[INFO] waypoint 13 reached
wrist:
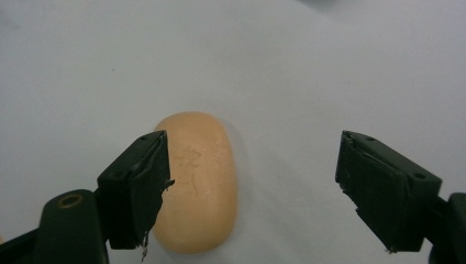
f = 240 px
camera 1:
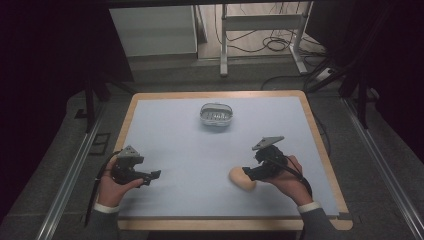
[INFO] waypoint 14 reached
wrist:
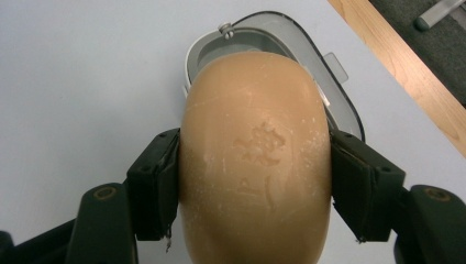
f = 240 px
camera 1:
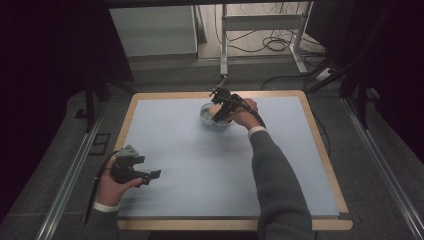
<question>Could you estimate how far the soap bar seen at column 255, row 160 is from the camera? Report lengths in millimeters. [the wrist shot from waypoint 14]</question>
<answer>74</answer>
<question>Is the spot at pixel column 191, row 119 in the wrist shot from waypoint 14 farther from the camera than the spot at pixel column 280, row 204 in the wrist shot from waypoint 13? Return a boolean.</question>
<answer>False</answer>
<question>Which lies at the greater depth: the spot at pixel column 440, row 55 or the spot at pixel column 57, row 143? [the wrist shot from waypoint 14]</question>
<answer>spot at pixel column 440, row 55</answer>
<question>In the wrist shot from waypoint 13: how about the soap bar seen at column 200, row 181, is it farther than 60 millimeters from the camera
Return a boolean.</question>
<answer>True</answer>
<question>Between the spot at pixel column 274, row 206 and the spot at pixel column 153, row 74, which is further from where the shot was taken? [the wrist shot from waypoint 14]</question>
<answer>spot at pixel column 153, row 74</answer>
